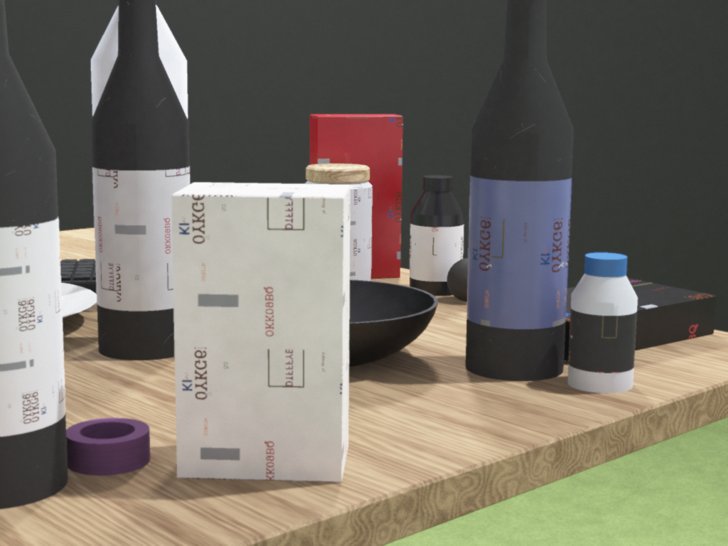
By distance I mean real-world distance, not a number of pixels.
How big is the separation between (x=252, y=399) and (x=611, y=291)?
30.6cm

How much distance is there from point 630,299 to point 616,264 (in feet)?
0.088

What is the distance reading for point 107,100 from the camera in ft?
2.942

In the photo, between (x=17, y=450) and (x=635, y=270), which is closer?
(x=17, y=450)

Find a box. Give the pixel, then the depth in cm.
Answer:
[261, 330], 64.5 cm

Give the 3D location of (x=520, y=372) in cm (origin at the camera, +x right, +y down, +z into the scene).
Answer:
(11.7, 7.4, 87.0)

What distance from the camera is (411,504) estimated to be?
656mm

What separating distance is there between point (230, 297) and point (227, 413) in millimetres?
67

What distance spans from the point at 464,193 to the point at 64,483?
304.3 centimetres

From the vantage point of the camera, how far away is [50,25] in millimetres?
3209

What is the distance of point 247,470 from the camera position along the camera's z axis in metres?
0.660

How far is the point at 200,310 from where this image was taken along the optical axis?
64.4 centimetres

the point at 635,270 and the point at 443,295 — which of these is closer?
the point at 443,295

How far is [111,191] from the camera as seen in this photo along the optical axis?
899 mm

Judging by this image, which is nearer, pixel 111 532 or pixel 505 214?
pixel 111 532

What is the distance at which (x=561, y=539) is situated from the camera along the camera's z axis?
269.0 centimetres

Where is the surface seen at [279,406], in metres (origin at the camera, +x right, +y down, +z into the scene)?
(-0.048, 0.075, 0.652)

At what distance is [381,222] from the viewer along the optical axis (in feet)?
4.133
